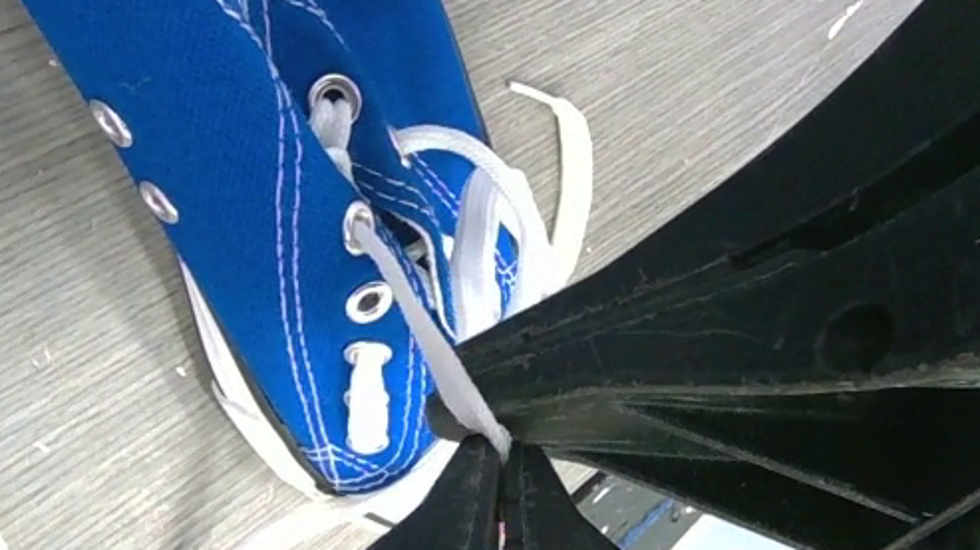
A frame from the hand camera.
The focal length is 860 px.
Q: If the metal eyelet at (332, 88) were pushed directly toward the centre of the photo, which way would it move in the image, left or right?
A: right
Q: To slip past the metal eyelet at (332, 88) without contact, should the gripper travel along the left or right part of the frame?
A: right
